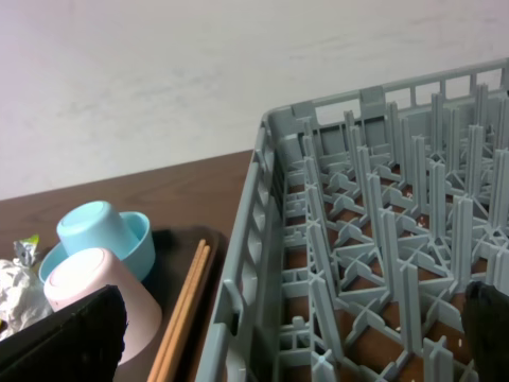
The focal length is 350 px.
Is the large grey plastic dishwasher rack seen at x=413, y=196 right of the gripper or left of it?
Right.
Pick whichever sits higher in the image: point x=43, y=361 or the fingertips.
The fingertips.
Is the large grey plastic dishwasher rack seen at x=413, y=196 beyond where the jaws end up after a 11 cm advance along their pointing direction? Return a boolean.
True
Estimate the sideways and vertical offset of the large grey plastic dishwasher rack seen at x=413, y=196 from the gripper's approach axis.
Right 13.9 cm, then down 9.4 cm.
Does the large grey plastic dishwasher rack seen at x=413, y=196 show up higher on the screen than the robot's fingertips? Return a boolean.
True.
